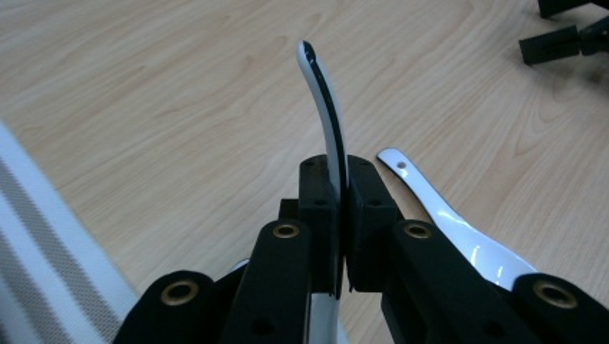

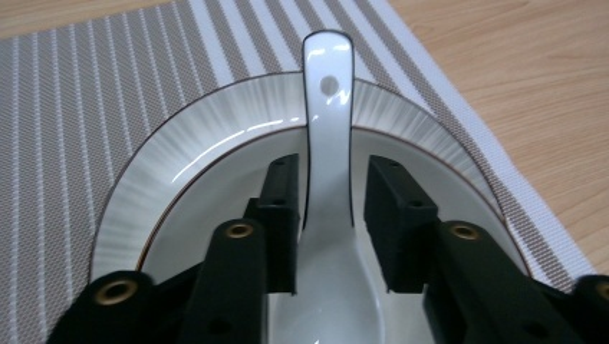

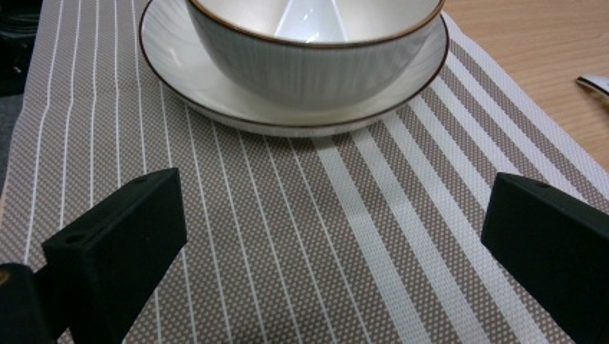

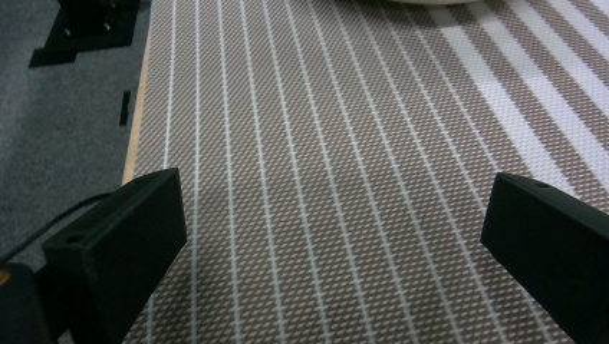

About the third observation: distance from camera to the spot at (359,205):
15.4 cm.
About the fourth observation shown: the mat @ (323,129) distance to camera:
13.1 cm.
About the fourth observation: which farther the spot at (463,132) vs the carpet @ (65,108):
The carpet @ (65,108).
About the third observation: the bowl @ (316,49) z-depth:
10.5 cm.
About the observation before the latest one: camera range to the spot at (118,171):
15.7 cm.
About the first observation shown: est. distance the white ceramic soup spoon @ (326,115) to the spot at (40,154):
24.5 cm.
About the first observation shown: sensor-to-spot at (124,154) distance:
23.0 cm.
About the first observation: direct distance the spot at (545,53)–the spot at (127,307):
36.9 cm.
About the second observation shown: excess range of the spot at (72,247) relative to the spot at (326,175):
6.9 cm.
